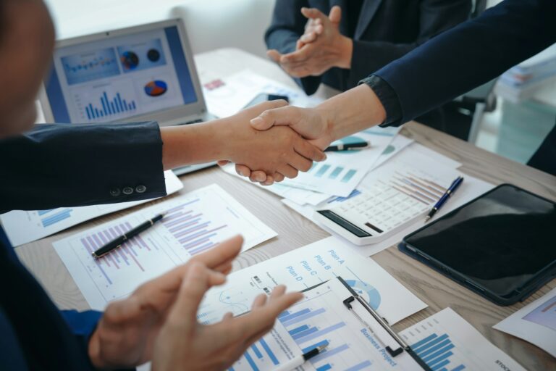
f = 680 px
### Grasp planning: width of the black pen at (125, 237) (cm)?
1.0

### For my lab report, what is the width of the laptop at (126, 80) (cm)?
27.8

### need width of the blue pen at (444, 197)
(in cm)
0.9

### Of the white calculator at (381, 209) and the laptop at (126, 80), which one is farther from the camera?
laptop

